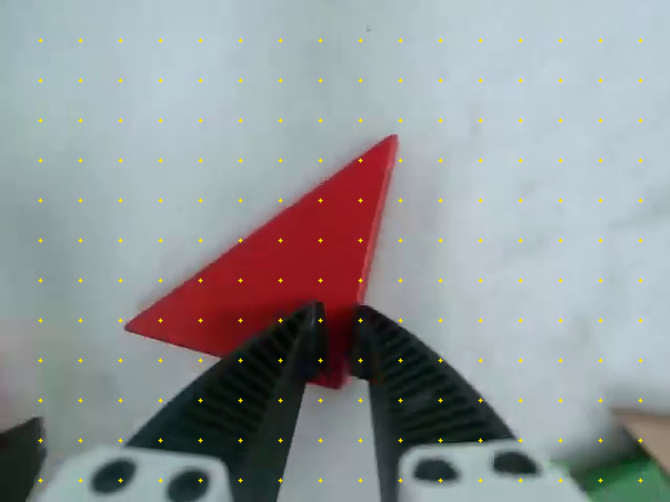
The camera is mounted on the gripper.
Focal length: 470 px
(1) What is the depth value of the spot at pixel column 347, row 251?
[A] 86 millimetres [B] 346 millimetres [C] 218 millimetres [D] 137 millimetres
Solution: [D] 137 millimetres
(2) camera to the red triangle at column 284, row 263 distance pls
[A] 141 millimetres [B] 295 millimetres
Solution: [A] 141 millimetres
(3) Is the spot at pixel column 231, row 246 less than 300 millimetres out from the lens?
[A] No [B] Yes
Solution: [B] Yes
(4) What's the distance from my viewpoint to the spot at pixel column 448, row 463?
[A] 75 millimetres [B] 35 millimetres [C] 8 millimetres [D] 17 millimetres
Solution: [A] 75 millimetres
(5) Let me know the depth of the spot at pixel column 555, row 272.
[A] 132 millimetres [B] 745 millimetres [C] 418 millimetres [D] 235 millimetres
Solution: [A] 132 millimetres
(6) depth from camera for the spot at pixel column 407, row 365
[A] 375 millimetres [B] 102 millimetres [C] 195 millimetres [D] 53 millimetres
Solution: [B] 102 millimetres
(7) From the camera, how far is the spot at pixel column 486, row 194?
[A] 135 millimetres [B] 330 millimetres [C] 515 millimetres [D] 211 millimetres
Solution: [A] 135 millimetres
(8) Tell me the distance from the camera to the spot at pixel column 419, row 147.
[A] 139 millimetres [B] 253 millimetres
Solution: [A] 139 millimetres
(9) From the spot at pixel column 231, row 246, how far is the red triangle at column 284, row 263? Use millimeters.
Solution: 19 millimetres
